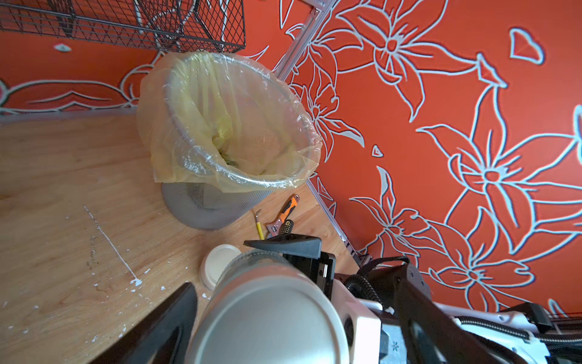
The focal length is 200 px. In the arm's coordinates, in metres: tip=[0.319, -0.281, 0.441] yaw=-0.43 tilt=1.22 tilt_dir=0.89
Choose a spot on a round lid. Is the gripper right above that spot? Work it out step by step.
Round lid: at (215, 262)
Spot straight below the gripper: (163, 336)
Gap right in the picture ≈ 0.042 m
Gap up in the picture ≈ 0.107 m
Picture right, in the arm's axes = (cos(yaw), sin(yaw)) = (cos(-0.43), sin(-0.43)) = (0.909, -0.417)
Picture up, in the arm's axes = (-sin(yaw), cos(yaw)) = (0.417, 0.909)
Move = gap right × picture right + gap up × picture up = 0.042 × (0.909, -0.417) + 0.107 × (0.417, 0.909) = (0.083, 0.080) m
Goal = tip + move = (0.319, -0.281) + (0.083, 0.080) = (0.402, -0.201) m
Distance to move = √(0.083² + 0.080²) = 0.115 m
Lined up (within 0.02 m)? 0.115 ≥ 0.02, so no
